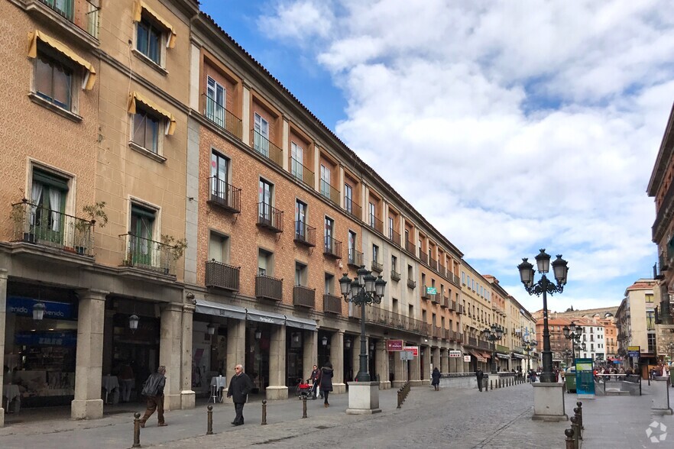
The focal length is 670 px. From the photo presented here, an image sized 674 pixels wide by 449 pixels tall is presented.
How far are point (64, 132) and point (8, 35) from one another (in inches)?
106

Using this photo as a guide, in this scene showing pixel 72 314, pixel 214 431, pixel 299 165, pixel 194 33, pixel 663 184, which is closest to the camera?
pixel 214 431

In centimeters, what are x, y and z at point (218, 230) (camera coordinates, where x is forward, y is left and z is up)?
(2464, 434, -24)

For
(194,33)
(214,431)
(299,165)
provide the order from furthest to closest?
(299,165) → (194,33) → (214,431)

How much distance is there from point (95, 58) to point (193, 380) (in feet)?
44.2

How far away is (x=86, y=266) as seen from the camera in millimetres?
17594

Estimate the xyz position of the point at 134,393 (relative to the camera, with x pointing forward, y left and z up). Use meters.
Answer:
(24.80, 7.45, -6.22)

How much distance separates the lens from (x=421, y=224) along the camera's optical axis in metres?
54.1

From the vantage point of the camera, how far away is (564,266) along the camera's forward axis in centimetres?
1873

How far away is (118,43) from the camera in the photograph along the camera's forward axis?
1983 cm

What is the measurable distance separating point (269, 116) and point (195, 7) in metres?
7.00

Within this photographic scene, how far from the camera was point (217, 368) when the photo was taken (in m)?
28.7

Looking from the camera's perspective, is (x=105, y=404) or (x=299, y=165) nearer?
(x=105, y=404)

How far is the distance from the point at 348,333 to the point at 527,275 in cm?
1849

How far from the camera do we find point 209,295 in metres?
24.0

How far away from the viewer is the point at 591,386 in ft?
94.4

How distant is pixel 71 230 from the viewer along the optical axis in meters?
17.3

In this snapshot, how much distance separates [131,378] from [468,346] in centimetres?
4673

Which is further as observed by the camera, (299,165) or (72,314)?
(299,165)

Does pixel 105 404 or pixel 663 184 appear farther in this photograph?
pixel 663 184

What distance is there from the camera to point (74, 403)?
1755 cm

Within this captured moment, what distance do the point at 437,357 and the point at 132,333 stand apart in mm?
35438

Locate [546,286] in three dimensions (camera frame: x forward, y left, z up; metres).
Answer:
(19.17, -5.96, -1.77)
